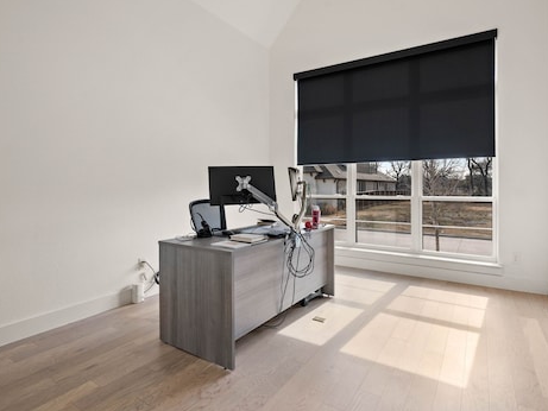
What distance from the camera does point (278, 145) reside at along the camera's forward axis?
5063 mm

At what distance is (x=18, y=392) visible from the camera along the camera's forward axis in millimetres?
2015

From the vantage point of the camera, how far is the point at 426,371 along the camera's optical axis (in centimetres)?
199

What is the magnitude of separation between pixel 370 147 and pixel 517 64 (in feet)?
6.00

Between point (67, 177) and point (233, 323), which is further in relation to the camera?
point (67, 177)

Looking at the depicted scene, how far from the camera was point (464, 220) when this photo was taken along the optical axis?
3743mm

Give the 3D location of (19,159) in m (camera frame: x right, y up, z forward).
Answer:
(-2.00, 0.37, 2.63)

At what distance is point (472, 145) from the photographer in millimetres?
3434

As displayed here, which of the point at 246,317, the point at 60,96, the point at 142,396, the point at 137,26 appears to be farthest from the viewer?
the point at 137,26

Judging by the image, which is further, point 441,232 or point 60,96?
point 441,232

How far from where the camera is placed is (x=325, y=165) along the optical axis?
4776 millimetres

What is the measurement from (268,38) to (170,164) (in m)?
2.72

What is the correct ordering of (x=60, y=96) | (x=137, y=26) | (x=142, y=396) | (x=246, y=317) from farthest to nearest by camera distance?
(x=137, y=26), (x=60, y=96), (x=246, y=317), (x=142, y=396)

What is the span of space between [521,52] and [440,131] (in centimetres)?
111

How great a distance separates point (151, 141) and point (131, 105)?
421mm

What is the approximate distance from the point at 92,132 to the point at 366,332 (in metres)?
3.04

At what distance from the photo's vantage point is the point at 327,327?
267 cm

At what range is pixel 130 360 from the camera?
2306 millimetres

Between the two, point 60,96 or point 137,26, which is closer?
point 60,96

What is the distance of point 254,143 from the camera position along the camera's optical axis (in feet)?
16.0

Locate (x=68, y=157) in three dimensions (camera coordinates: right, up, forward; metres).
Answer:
(-1.81, 0.44, 2.91)

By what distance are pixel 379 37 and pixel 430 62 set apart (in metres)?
0.79

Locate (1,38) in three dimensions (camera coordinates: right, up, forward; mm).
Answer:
(-2068, 1287, 2501)
